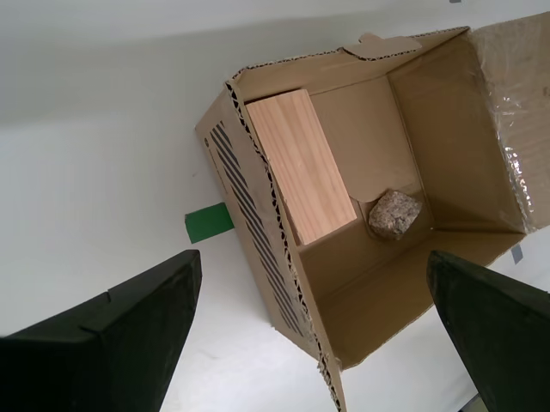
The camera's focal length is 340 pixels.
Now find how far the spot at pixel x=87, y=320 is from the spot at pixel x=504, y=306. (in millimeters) 85 mm
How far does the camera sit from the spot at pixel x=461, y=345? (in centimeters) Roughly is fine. 9 cm
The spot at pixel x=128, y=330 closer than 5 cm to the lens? no
